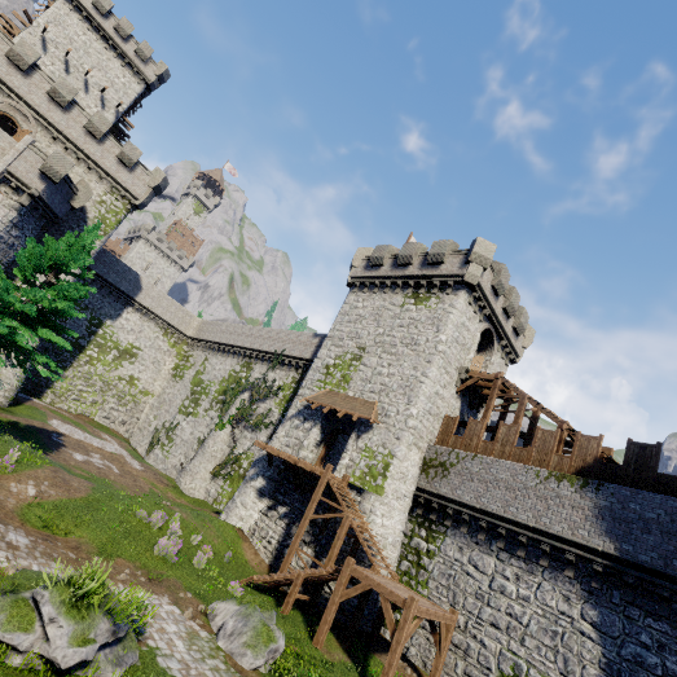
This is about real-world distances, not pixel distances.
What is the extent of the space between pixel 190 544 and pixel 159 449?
77.5ft

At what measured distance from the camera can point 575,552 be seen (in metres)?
16.4

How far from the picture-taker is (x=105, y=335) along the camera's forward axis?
43275mm

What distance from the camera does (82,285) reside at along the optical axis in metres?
20.7

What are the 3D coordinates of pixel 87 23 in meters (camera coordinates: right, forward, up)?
(-25.84, 41.49, 32.33)

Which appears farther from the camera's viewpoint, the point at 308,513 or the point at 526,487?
the point at 308,513

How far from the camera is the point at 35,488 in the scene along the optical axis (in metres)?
16.1

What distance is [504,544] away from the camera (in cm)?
1882

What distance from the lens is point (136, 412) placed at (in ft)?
151

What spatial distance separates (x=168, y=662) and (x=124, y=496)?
38.1 ft

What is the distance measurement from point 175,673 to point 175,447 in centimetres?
3189

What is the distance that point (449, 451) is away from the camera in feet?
76.4

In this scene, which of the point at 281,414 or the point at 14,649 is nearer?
the point at 14,649

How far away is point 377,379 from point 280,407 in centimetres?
1142

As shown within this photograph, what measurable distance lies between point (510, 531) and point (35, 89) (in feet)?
139

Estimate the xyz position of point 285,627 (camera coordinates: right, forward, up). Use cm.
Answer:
(-210, 1649, -1140)

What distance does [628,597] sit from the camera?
48.3 feet

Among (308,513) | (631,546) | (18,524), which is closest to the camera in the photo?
(18,524)

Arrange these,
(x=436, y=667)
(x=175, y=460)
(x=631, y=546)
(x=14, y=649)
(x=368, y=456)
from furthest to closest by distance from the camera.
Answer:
(x=175, y=460)
(x=368, y=456)
(x=436, y=667)
(x=631, y=546)
(x=14, y=649)

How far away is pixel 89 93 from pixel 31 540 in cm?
4629

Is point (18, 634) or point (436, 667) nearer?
point (18, 634)

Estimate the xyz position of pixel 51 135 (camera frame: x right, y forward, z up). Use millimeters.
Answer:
(-22414, 31533, 15828)

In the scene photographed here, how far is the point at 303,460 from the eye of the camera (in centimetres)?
2381
